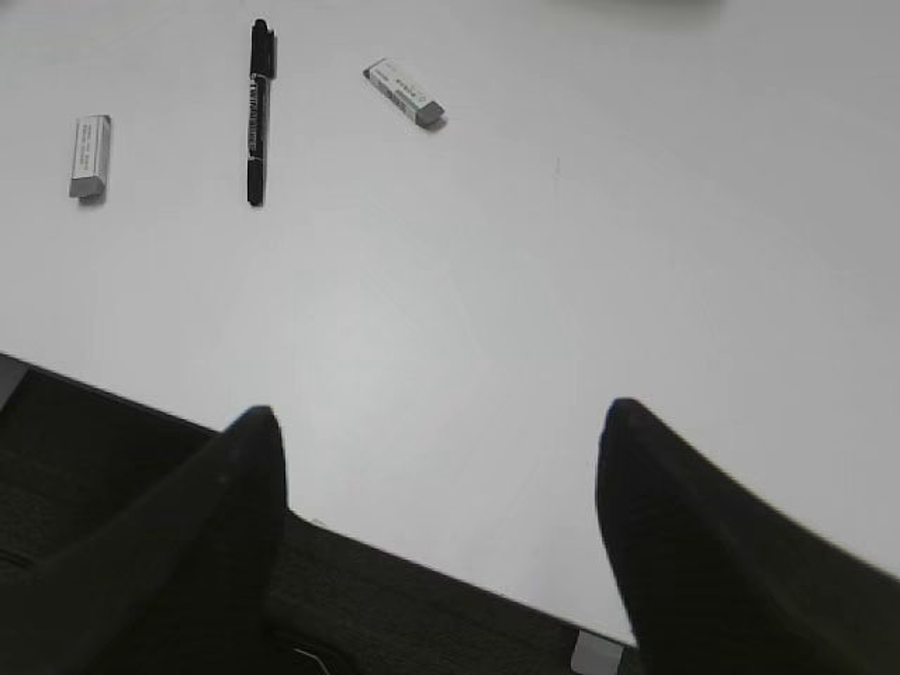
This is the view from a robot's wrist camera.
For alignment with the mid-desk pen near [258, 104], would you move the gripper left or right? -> left
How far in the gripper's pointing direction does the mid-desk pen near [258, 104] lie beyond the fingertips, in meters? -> 0.337 m
